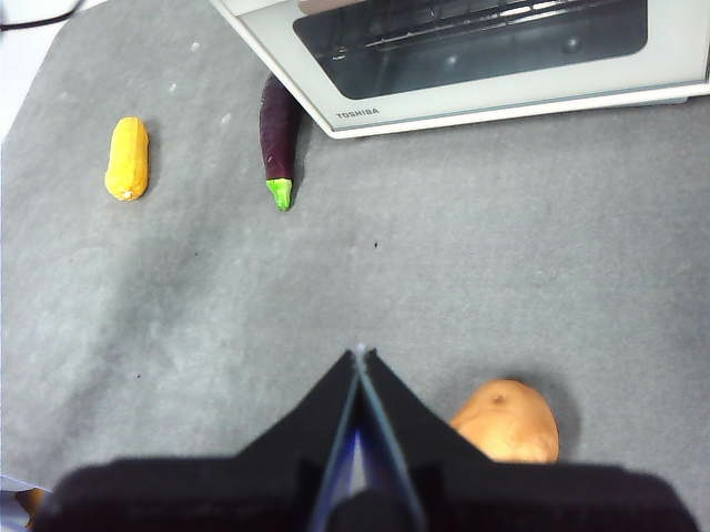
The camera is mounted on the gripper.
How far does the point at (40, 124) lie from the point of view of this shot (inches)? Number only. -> 32.1
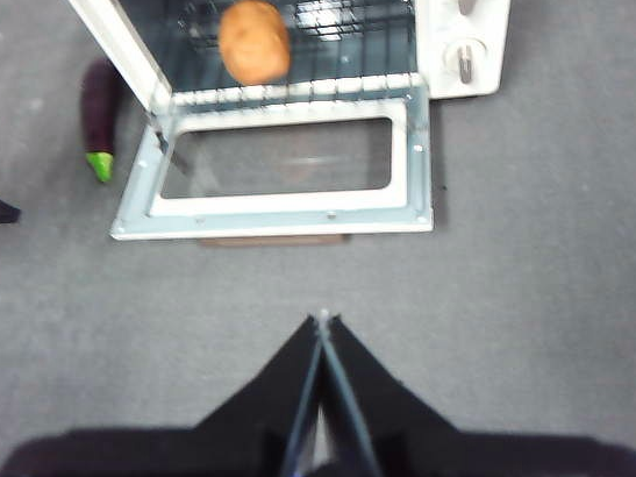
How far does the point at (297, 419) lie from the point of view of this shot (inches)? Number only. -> 3.3
